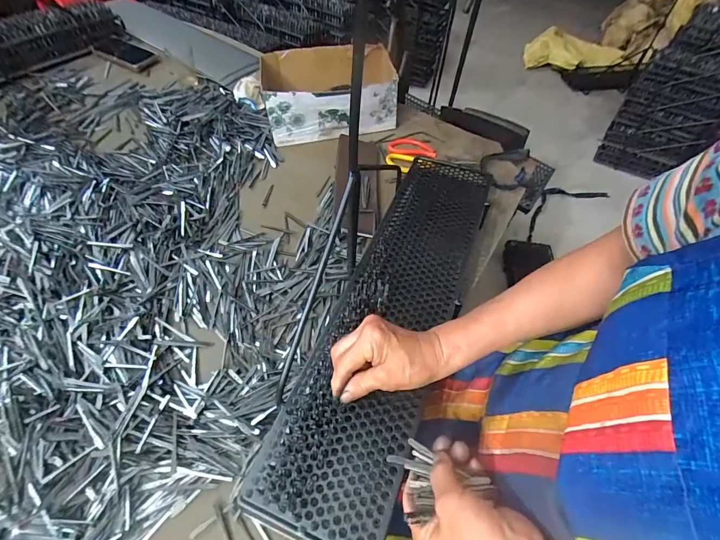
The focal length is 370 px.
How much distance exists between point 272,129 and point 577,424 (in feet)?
2.50

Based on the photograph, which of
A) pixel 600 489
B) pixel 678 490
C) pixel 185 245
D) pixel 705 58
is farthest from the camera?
pixel 705 58

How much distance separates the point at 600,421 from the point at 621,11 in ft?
7.52

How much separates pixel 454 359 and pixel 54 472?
443mm

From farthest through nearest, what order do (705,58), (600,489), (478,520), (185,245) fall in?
(705,58), (185,245), (478,520), (600,489)

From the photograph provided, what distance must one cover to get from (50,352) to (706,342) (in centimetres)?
66.4

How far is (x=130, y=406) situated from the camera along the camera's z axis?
0.45 m

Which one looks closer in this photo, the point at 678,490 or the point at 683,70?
the point at 678,490

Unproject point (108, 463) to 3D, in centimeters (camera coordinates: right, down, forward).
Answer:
(-28.2, 21.6, 41.5)

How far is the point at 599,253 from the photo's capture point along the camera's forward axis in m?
0.36

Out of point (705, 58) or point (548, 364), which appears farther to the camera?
point (705, 58)

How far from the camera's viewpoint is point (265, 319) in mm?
549

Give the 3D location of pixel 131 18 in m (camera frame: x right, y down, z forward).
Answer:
(-0.678, -0.745, 1.112)

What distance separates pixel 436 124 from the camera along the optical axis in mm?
859

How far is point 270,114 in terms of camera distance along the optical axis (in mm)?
783

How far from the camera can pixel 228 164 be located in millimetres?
786

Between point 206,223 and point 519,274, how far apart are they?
97.9 cm

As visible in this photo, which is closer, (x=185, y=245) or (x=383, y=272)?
(x=383, y=272)

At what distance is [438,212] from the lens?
624 mm

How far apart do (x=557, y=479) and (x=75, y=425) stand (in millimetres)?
507

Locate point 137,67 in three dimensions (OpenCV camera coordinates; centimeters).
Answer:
(-59.3, -53.9, 99.8)

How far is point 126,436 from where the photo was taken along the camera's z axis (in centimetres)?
43.3

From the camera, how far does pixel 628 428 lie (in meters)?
0.22
